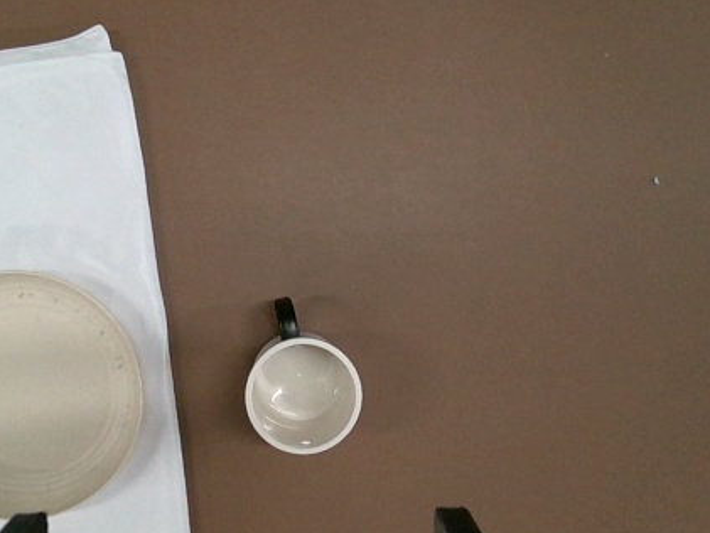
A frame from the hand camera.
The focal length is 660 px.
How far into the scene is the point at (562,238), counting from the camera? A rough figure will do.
About 25 inches from the camera.
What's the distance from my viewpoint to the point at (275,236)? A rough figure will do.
Estimated at 24 inches.
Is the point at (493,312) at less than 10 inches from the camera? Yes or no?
no
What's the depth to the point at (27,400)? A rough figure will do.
It's about 22 inches away.
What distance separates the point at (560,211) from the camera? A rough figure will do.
Close to 25 inches.
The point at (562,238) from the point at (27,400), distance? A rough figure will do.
~21 inches
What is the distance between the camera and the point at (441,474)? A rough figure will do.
Maybe 25 inches.
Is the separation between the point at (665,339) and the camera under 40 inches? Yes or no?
yes
